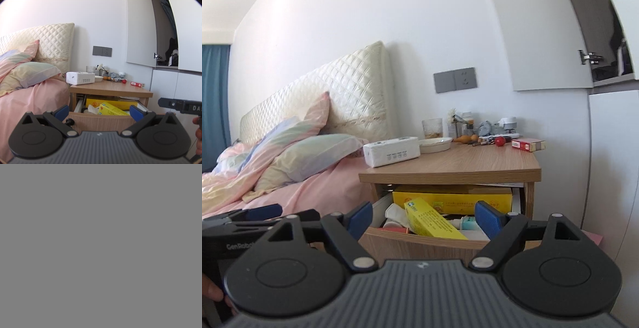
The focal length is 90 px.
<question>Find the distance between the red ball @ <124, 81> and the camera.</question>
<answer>It's 63.6 centimeters away.</answer>
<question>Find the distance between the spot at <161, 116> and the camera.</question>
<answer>It's 7.8 centimeters away.</answer>
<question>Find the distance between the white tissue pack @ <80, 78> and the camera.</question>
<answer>It's 43.5 centimeters away.</answer>
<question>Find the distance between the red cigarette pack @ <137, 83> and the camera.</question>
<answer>It's 56.4 centimeters away.</answer>
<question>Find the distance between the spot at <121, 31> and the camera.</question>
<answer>It's 78.3 centimeters away.</answer>
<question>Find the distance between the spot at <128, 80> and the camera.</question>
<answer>It's 87.7 centimeters away.</answer>
